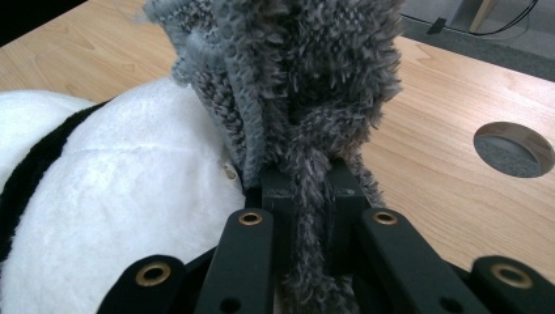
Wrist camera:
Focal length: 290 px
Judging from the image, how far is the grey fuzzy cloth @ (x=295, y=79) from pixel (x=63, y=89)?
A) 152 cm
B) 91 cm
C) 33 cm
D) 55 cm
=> C
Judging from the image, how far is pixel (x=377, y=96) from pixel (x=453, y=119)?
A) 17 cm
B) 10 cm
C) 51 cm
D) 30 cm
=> A
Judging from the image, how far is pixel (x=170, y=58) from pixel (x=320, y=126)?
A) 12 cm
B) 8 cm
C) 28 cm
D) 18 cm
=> C
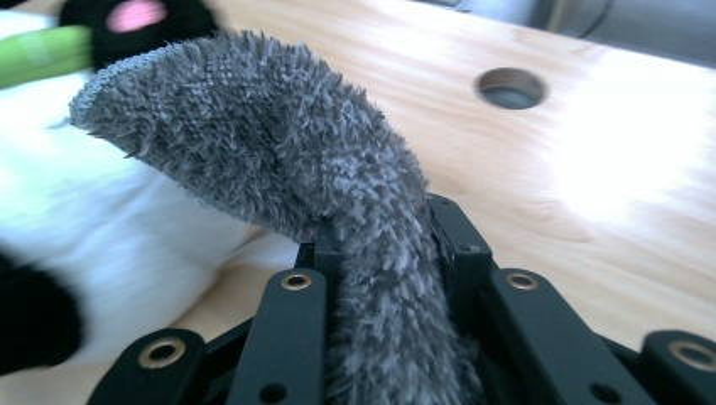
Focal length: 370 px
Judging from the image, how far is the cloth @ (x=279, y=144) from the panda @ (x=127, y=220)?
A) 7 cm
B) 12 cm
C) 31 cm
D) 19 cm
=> A
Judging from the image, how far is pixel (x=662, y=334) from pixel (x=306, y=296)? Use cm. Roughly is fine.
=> 6 cm
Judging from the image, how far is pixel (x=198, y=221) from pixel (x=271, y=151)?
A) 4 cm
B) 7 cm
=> B
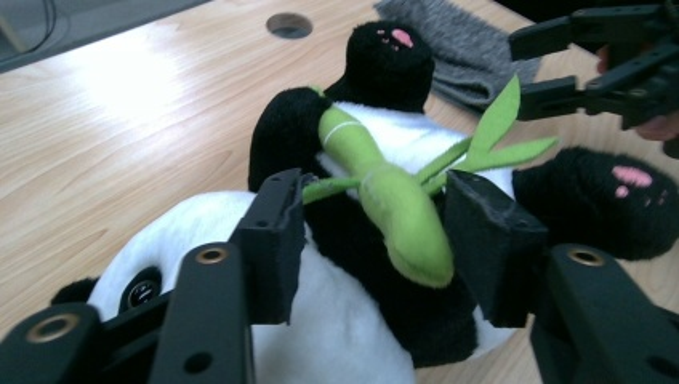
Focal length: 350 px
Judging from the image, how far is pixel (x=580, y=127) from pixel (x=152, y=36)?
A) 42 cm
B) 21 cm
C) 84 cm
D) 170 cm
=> A
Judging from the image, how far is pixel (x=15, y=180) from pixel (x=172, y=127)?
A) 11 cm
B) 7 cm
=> A
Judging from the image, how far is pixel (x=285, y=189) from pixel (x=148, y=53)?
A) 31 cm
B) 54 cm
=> A
